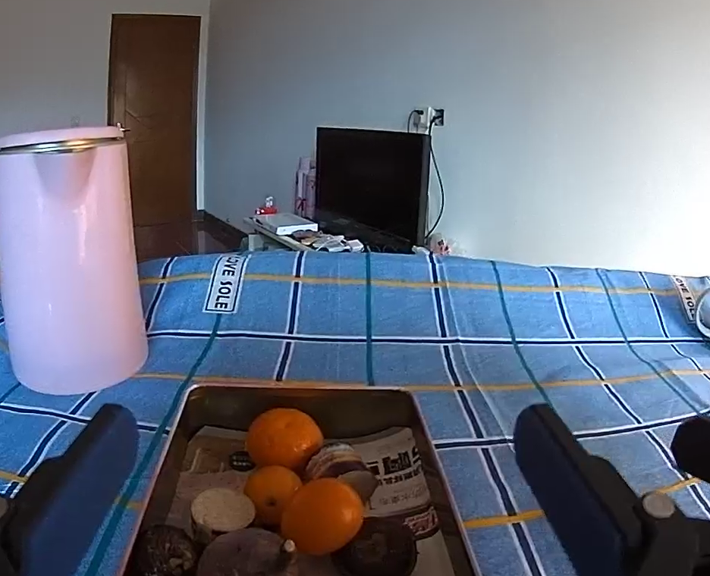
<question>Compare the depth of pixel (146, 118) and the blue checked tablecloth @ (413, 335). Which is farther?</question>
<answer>pixel (146, 118)</answer>
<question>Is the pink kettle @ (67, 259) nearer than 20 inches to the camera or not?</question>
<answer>yes</answer>
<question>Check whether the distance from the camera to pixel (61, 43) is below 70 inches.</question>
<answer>no</answer>
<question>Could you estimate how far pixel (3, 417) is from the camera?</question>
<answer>10.8 inches</answer>
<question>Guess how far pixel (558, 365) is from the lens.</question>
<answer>17.1 inches</answer>
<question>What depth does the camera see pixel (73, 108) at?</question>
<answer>130.4 inches</answer>
